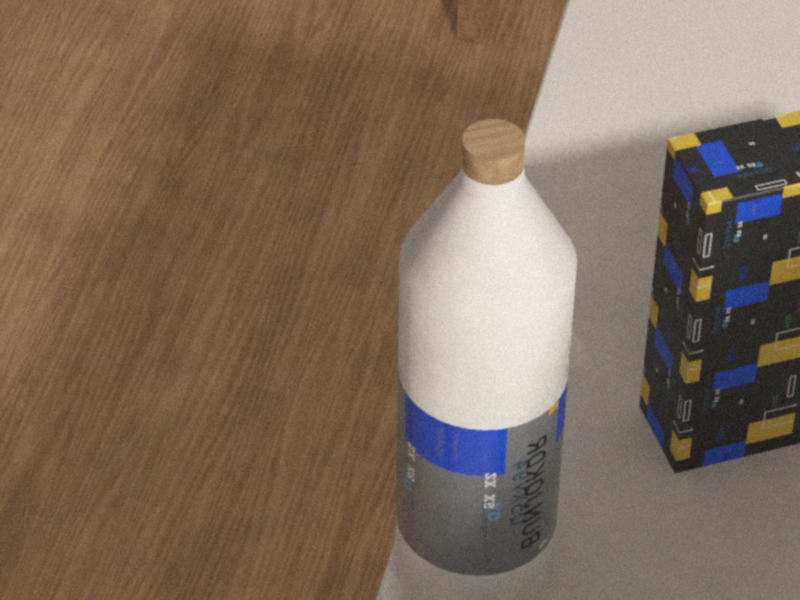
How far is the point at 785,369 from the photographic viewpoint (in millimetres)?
1517

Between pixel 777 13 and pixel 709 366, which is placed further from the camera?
pixel 777 13

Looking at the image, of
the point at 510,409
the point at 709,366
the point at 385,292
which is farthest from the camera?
the point at 385,292

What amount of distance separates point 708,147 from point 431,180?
1.68 meters

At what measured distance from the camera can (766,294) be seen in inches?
57.78

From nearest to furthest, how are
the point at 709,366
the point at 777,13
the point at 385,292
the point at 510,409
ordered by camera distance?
the point at 510,409 → the point at 709,366 → the point at 777,13 → the point at 385,292

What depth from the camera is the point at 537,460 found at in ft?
4.58

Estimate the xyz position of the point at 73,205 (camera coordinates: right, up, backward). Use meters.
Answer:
(-0.372, 0.108, -3.077)

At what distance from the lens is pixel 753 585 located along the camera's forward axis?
1.49m

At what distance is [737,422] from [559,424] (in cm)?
17.6

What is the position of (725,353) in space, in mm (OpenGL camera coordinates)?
(180, -30, -1491)

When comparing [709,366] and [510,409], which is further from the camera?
[709,366]

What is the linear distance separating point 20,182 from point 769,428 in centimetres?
169.6

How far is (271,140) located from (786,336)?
1.72 meters

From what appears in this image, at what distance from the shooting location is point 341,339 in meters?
2.93

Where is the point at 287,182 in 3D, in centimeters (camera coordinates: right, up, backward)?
(-12.9, 13.5, -310.9)

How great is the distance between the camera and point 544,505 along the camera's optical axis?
4.690 feet

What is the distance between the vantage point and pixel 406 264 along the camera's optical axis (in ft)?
4.37

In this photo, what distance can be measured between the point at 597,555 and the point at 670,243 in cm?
18.1

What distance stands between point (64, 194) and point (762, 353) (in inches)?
66.92

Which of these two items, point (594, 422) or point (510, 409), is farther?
point (594, 422)

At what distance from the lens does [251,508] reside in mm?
2756

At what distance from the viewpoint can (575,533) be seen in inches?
59.81
